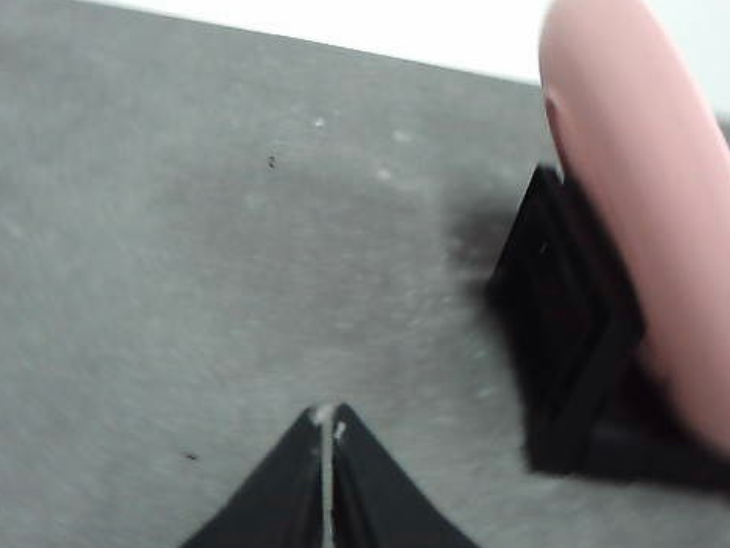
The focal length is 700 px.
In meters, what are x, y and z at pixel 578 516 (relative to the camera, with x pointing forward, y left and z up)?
(0.273, -0.080, -0.091)

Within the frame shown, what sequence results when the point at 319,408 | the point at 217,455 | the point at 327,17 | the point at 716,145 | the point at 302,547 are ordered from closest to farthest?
the point at 302,547 → the point at 716,145 → the point at 217,455 → the point at 319,408 → the point at 327,17

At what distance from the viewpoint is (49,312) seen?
294 mm

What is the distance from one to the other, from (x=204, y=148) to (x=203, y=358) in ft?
0.650

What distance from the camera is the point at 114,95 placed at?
485mm

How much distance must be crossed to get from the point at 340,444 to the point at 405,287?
268 mm

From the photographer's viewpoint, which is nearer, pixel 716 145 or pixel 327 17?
pixel 716 145

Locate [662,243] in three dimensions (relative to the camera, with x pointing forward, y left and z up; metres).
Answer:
(0.223, -0.091, 0.009)

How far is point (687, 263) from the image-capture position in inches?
8.65

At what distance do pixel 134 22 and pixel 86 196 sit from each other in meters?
0.311

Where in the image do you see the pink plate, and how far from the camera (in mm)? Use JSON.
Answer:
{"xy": [666, 212], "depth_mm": 220}

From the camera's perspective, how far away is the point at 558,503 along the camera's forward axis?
0.276m

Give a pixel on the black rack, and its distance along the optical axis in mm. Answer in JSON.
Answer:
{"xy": [573, 329], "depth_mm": 281}

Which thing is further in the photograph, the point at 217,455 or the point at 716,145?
the point at 217,455

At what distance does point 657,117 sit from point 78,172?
305mm

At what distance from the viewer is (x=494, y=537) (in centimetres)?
25.5

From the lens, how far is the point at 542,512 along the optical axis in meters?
0.270

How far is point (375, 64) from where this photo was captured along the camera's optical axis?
66.3 cm

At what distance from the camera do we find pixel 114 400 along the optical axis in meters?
0.264
